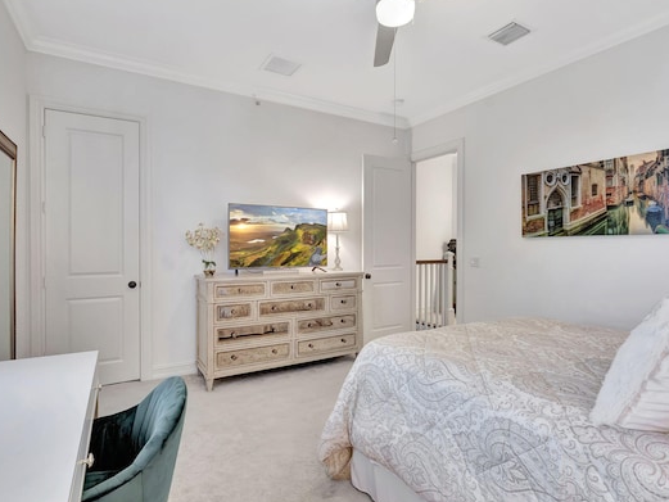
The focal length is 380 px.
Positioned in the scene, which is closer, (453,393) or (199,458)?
(453,393)

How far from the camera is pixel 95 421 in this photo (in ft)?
4.61

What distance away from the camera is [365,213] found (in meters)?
4.33

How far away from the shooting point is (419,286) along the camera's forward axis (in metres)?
5.42

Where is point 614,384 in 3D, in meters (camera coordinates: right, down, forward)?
(0.81, 0.39, 1.10)

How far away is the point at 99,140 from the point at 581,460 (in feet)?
12.4

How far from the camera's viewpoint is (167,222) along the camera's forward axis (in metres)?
3.50

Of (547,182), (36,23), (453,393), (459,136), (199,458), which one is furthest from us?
(459,136)

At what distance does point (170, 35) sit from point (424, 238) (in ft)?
15.7

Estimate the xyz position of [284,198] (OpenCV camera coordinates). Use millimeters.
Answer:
(-536, -560, 4067)

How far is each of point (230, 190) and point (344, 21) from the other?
1.84 m

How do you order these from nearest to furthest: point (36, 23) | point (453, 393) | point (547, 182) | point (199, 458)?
point (453, 393)
point (199, 458)
point (36, 23)
point (547, 182)

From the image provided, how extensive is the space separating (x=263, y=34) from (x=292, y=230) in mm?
1801

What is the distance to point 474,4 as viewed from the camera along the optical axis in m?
2.54

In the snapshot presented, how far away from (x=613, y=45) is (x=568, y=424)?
10.2ft

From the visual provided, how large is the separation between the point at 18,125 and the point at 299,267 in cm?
256

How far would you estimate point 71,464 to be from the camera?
2.58 feet

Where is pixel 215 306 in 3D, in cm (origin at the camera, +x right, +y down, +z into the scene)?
(-101, 47, 321)

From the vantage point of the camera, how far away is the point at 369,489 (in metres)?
1.82

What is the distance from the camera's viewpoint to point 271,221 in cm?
388

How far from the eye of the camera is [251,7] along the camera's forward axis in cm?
256

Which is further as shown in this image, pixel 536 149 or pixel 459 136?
pixel 459 136

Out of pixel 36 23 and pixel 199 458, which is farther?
pixel 36 23
